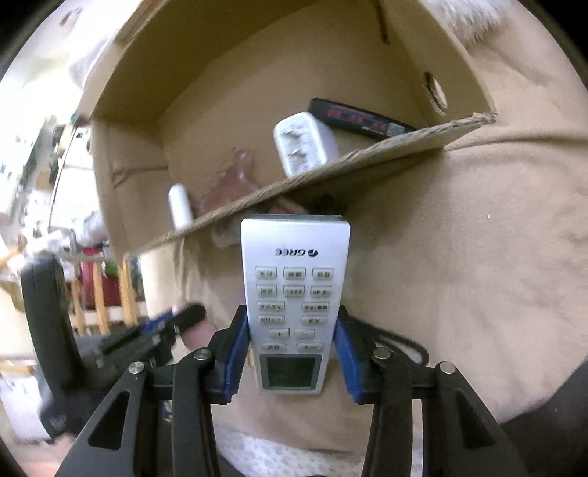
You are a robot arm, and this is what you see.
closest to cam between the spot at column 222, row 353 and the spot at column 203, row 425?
the spot at column 203, row 425
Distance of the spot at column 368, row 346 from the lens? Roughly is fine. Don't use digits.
eighty-one millimetres
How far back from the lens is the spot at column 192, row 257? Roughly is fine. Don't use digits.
two hundred thirty millimetres
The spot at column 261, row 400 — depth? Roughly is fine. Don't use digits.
one hundred seventy-six millimetres
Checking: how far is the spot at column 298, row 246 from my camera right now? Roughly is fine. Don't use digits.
eighty-nine millimetres
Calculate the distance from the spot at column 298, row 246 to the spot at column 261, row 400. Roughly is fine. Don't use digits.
one hundred sixty-five millimetres
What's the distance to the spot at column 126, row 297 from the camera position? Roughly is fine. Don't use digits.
one thousand one hundred sixty-two millimetres
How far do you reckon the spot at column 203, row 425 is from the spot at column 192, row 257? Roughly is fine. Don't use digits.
two hundred nine millimetres
